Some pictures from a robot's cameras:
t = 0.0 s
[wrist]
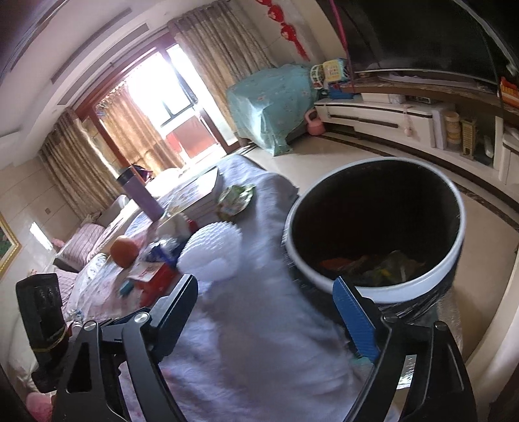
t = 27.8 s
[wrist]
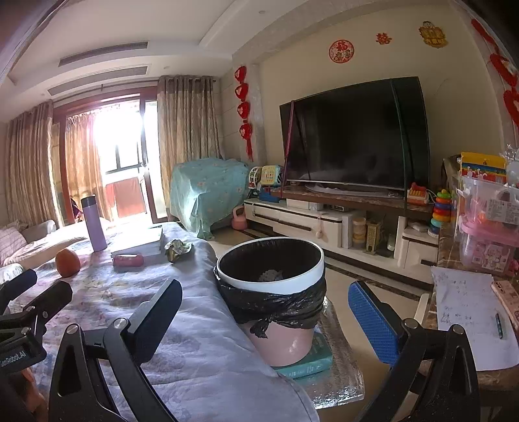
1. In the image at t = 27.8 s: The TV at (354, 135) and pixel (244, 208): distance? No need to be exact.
Roughly 125 centimeters
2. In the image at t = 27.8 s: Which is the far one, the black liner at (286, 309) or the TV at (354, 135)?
The TV
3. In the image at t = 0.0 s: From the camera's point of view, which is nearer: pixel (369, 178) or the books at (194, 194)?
Pixel (369, 178)
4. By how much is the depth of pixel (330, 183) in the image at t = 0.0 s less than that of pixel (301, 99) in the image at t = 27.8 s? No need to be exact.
104 centimeters
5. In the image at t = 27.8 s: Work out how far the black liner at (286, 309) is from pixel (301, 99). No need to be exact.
Roughly 150 centimeters
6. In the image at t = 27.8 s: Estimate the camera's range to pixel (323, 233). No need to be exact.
Roughly 124 centimeters
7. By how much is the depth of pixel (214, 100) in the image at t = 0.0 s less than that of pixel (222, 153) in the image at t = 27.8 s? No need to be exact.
72 centimeters
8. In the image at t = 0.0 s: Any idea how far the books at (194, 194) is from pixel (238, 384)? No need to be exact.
Roughly 39 centimeters
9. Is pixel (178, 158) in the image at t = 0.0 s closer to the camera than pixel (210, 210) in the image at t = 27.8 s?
Nope
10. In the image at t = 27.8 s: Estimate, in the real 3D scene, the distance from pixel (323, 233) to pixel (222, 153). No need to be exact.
Roughly 203 centimeters
